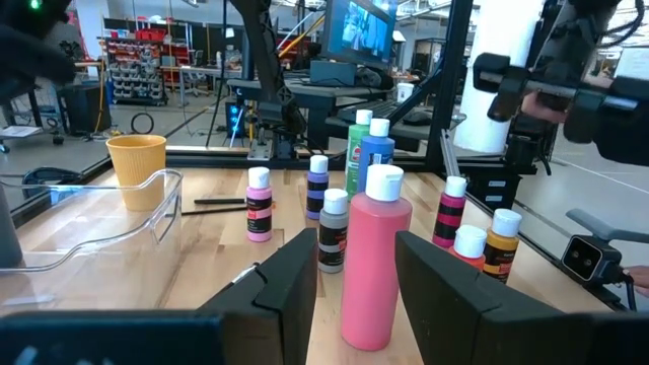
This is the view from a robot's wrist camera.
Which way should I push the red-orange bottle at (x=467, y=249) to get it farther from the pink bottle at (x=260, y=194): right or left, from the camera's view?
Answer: right
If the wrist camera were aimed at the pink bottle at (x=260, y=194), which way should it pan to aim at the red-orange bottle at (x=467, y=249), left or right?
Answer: right
